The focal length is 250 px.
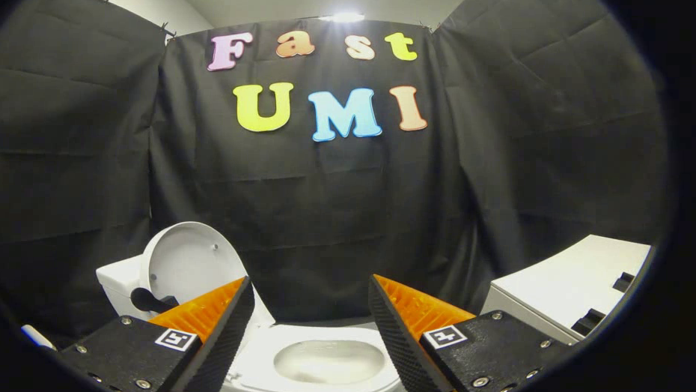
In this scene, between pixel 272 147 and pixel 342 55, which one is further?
pixel 342 55

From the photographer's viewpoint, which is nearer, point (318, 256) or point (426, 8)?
point (318, 256)

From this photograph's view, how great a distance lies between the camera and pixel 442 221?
1.311 meters

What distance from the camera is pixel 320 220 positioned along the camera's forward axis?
3.835 feet

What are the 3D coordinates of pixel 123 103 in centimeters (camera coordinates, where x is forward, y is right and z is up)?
(73.5, -109.2, 50.2)

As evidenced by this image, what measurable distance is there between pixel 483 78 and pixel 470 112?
23.3 centimetres

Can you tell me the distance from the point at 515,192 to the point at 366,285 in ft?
2.872

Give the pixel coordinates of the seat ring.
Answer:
(267, 347)

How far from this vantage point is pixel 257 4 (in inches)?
79.52

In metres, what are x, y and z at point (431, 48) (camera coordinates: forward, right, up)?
(1.375, 0.643, 1.171)

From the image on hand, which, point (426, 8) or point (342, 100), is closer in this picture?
point (342, 100)

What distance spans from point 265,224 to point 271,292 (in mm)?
400

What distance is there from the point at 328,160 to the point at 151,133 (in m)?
0.981

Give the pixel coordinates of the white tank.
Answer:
(120, 287)

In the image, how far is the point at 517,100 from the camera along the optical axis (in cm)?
81.4

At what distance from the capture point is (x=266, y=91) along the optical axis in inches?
47.45

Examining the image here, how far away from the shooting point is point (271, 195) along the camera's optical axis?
1.136 m

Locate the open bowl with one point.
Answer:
(329, 360)

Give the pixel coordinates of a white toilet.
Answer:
(316, 389)

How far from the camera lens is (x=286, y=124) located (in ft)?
3.935

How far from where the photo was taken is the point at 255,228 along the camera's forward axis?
1.103m
